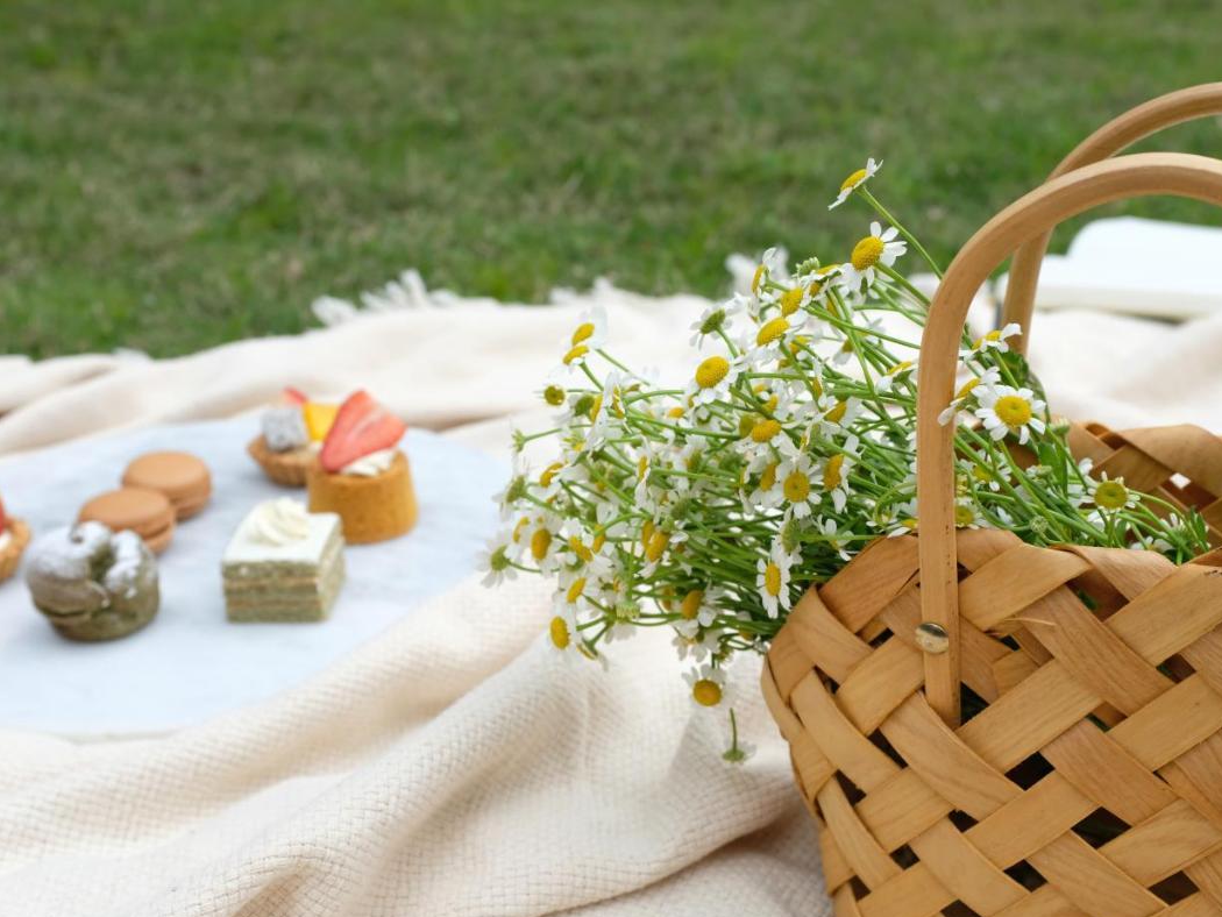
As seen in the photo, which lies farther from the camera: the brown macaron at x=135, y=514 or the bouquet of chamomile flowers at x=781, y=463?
the brown macaron
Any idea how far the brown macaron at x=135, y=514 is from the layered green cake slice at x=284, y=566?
roughly 9.8 cm
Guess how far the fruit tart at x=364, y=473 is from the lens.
roughly 114.5 cm
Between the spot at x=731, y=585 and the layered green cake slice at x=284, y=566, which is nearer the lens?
the spot at x=731, y=585
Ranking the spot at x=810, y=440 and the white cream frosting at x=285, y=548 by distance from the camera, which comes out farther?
the white cream frosting at x=285, y=548
